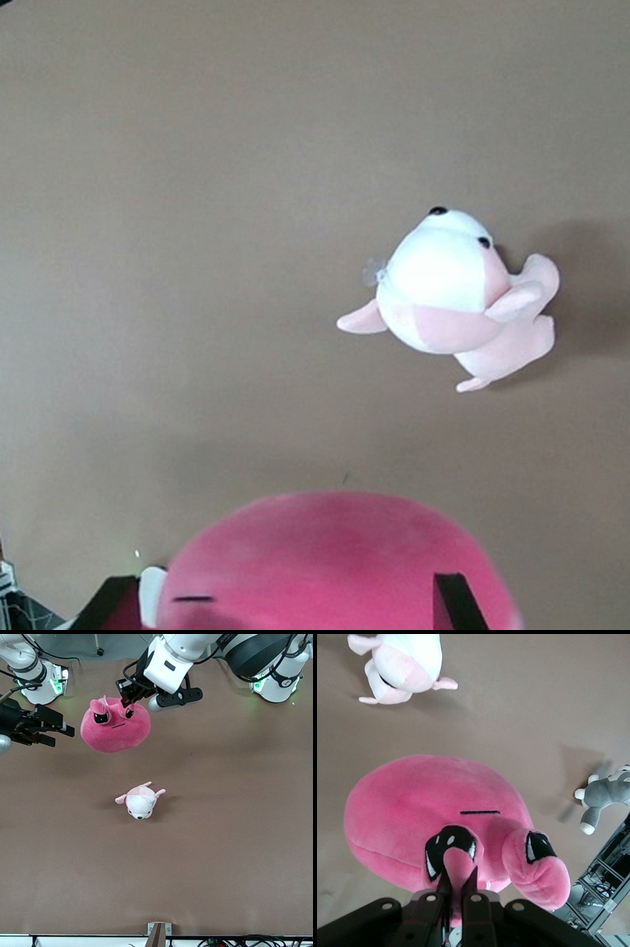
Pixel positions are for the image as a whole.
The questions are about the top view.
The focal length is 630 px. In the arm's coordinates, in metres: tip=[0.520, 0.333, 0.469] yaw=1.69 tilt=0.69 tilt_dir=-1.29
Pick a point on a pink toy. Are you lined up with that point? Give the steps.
Pink toy: at (325, 606)
Spot straight below the gripper: (360, 545)
Error right in the image ~ 0.003 m
Error up in the image ~ -0.009 m
Image right, in the arm's axes = (cos(yaw), sin(yaw)) = (cos(1.69), sin(1.69)) = (-0.119, 0.993)
Image up, in the arm's axes = (-sin(yaw), cos(yaw)) = (-0.993, -0.119)
Move = error right * image right + error up * image up = 0.003 * (-0.119, 0.993) + (-0.009) * (-0.993, -0.119) = (0.009, 0.004) m
New position = tip + move = (0.520, 0.333) + (0.009, 0.004) = (0.529, 0.337) m
Length of the move = sqrt(0.009**2 + 0.004**2) = 0.010 m
Lined up (within 0.02 m)? 0.010 < 0.02, so yes
